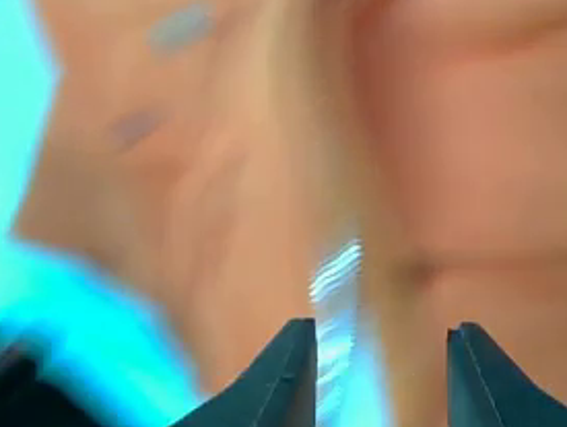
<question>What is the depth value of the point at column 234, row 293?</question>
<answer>I'd estimate 11.3 inches.</answer>
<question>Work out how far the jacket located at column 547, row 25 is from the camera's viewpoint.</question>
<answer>I'd say 10.1 inches.</answer>
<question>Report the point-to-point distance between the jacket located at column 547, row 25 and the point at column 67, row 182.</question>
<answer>Roughly 10.9 inches.</answer>
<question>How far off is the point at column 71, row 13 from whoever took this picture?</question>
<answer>The point at column 71, row 13 sits about 16.9 inches away.</answer>
